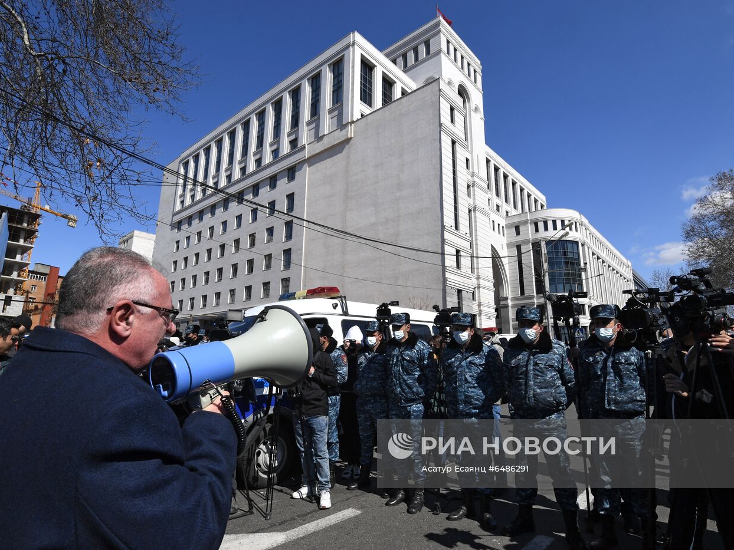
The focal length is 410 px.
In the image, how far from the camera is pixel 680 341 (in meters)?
3.53

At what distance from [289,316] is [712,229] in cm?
3091

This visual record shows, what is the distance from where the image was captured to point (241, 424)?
5.35ft

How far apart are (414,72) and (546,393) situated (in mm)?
40078

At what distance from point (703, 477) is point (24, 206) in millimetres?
8158

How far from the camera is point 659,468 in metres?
6.13

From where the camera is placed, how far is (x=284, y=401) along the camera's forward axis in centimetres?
562

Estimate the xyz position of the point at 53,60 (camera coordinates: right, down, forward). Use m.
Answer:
(-4.08, -2.80, 5.46)

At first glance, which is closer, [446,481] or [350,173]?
[446,481]

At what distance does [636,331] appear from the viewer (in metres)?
3.33

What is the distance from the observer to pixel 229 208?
1700 inches

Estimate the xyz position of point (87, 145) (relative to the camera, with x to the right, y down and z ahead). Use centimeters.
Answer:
(-386, -180, 580)

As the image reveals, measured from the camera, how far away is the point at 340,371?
618 cm

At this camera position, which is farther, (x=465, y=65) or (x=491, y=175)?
(x=491, y=175)

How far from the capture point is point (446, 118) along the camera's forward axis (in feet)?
94.4

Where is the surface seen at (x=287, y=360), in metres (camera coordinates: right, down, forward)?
(-0.41, 0.44, 2.13)

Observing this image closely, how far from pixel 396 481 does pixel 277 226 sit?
3397 centimetres

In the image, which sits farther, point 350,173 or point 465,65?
point 465,65

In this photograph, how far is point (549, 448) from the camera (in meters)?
4.06

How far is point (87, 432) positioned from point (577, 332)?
6.30 metres

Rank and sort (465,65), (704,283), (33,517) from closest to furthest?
1. (33,517)
2. (704,283)
3. (465,65)

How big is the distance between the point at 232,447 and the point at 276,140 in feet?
139

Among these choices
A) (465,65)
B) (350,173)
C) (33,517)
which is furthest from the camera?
(465,65)
